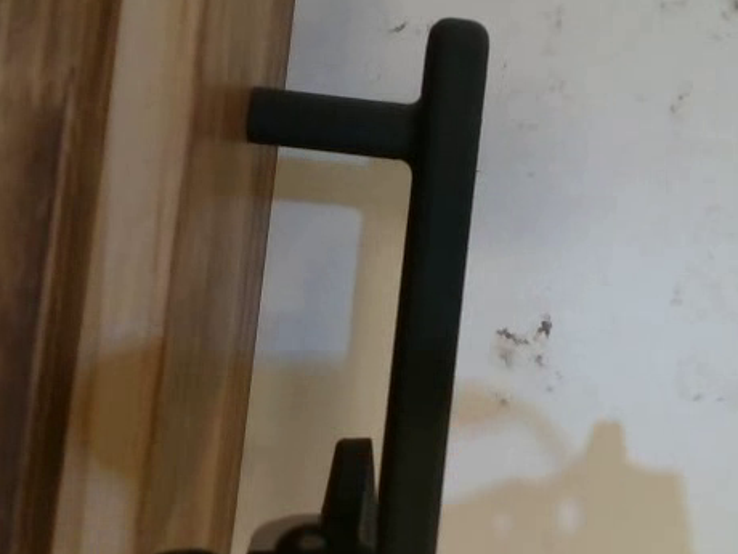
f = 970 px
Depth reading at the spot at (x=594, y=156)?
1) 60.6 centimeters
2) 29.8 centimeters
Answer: 2)
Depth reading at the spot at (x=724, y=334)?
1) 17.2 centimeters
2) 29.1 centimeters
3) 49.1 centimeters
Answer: 2)
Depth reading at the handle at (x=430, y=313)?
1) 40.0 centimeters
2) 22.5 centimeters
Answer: 2)
